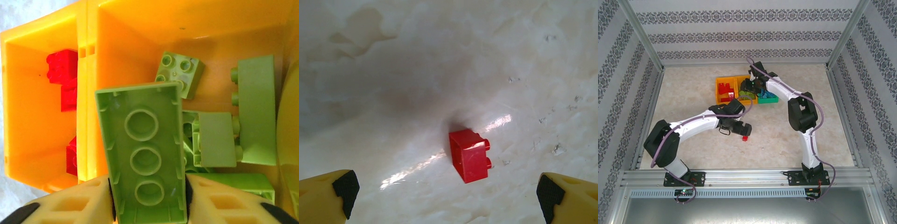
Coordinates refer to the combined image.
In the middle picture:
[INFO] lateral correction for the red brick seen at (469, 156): right
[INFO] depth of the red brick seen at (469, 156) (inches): 5
